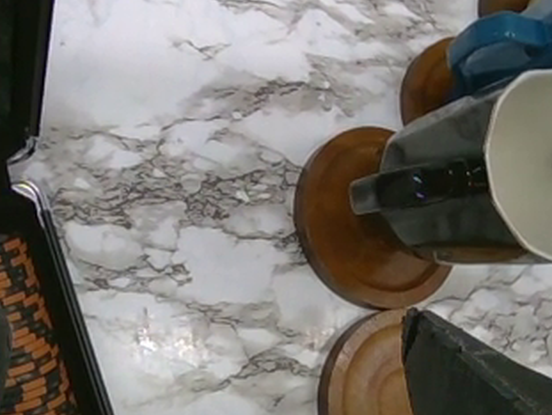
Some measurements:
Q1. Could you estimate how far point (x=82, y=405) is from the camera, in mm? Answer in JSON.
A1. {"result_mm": 292}

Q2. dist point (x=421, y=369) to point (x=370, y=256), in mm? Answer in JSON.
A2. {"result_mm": 267}

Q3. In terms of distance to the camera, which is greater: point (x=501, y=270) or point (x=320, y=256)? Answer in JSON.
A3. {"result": "point (x=501, y=270)"}

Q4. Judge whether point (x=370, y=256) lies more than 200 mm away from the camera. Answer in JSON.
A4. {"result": true}

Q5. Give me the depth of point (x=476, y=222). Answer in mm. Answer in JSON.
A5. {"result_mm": 308}

